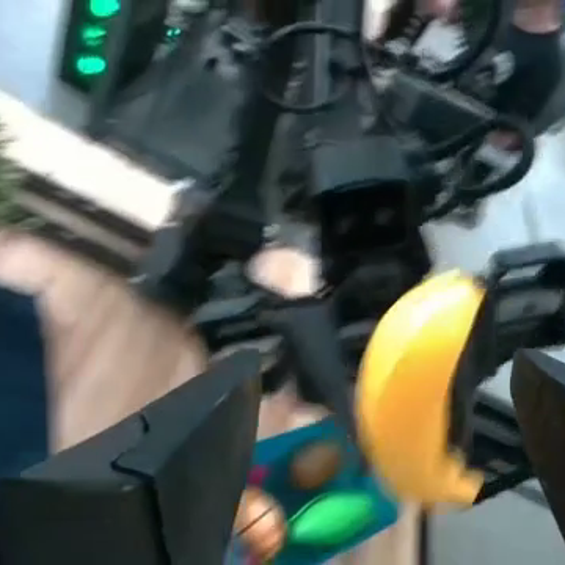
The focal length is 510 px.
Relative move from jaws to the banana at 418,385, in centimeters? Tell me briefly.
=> 0.7 centimeters right, 1.3 centimeters down and 1.9 centimeters forward, gripper frame.
